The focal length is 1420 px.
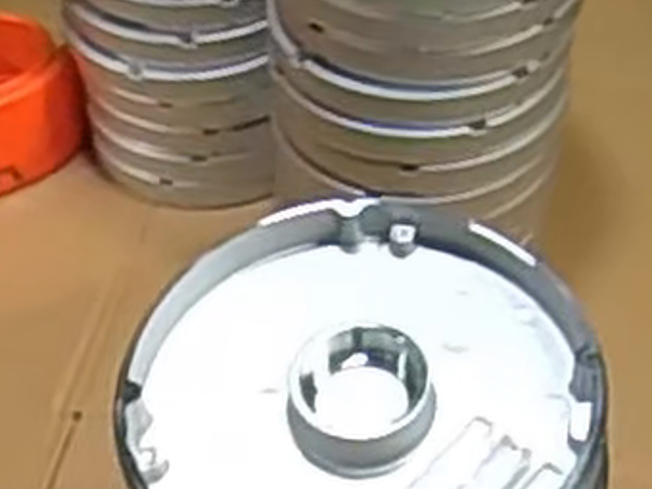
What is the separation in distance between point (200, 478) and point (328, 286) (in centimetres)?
7.9

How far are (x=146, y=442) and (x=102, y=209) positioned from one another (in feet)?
1.17

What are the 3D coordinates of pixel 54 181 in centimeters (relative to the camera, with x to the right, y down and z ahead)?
(-14.6, -3.4, 77.0)

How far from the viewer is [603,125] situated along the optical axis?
77.4 centimetres

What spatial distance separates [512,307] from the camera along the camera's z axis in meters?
0.44

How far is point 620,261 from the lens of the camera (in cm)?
71.6

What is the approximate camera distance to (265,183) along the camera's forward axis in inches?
29.01

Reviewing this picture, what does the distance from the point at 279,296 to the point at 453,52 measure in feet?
0.63

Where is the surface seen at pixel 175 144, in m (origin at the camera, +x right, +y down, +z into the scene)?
(-0.077, -0.051, 0.731)

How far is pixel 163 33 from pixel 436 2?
0.18 metres

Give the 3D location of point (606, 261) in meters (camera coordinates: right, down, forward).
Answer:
(0.143, 0.009, 0.717)

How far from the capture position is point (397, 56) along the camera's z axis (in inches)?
23.79

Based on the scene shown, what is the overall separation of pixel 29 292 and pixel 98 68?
0.12 m

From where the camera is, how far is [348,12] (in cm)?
58.8

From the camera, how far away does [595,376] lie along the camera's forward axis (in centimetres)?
40.5

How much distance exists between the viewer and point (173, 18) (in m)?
0.69

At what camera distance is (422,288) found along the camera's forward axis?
17.66 inches
